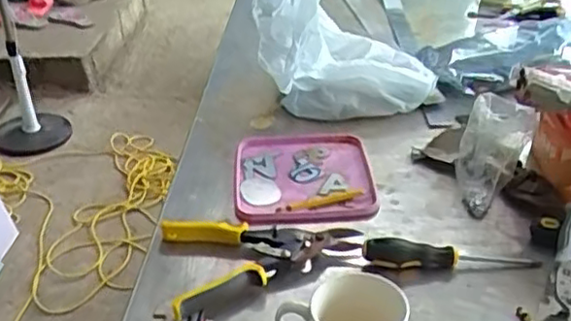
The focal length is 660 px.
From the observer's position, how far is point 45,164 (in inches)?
91.74

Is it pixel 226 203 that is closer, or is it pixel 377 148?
pixel 226 203

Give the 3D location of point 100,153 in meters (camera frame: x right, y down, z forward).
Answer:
(-0.655, -0.024, 2.379)

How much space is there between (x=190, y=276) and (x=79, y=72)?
219.7cm

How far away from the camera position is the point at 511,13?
1.465m

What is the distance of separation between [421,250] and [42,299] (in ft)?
4.306

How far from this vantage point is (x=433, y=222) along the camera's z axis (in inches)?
33.03

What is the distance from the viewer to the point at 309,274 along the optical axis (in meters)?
0.758

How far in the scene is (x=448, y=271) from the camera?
760 mm

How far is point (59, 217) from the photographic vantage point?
82.41 inches

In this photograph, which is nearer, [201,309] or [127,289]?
[201,309]

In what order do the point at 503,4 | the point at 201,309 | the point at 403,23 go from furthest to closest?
the point at 503,4, the point at 403,23, the point at 201,309

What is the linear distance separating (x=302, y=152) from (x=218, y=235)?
21.6cm

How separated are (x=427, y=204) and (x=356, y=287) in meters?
0.320

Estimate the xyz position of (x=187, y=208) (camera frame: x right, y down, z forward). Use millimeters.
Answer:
(-127, 62, 868)

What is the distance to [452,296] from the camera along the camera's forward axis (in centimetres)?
72.9

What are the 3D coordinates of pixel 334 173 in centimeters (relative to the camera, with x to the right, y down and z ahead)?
(6.8, 1.7, 91.3)

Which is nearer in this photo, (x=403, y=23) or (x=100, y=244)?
(x=403, y=23)

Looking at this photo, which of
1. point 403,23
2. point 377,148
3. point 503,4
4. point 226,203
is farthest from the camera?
point 503,4

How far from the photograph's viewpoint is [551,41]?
1.259 meters

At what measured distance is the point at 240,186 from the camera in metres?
0.907

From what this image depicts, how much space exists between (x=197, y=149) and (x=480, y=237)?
41.8 centimetres

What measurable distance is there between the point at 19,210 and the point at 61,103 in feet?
2.027
